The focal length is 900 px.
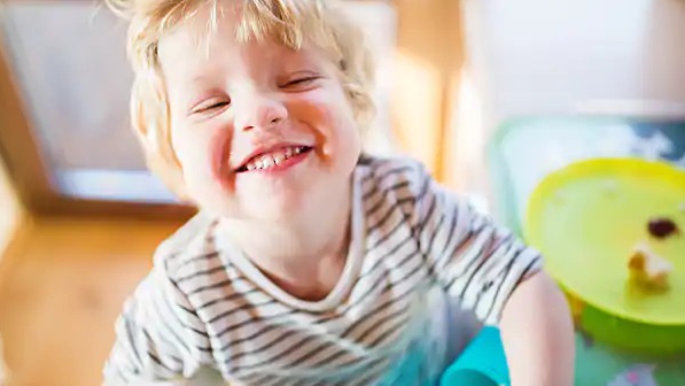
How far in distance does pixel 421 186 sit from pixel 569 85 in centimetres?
33

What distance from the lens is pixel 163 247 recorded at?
75 cm

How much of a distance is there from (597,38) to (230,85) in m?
0.57

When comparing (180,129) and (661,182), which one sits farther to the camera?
(661,182)

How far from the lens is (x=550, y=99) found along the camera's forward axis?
0.98 m

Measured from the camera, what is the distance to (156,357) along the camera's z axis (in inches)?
28.2

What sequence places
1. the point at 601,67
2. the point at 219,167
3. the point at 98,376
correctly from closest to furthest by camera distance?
the point at 219,167 < the point at 601,67 < the point at 98,376

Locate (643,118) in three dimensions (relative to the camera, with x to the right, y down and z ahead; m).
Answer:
(0.31, -0.08, 0.94)

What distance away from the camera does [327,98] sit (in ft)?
2.14

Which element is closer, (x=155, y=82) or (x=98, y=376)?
(x=155, y=82)

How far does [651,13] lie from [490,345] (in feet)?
1.72

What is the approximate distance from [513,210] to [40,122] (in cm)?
84

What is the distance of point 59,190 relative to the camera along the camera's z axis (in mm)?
1463

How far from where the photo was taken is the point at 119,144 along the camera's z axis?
1.42m

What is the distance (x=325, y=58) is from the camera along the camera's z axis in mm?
678

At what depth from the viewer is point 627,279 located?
79 cm

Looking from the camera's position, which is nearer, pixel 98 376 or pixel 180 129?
pixel 180 129

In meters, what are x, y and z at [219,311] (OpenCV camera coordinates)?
(-0.10, 0.09, 0.71)

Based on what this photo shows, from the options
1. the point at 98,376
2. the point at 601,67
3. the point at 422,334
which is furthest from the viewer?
the point at 98,376

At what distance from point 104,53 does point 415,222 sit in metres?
0.77

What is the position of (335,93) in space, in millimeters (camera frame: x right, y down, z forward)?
(-5, -73, 664)

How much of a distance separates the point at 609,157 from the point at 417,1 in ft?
1.20

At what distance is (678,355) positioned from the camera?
2.46ft
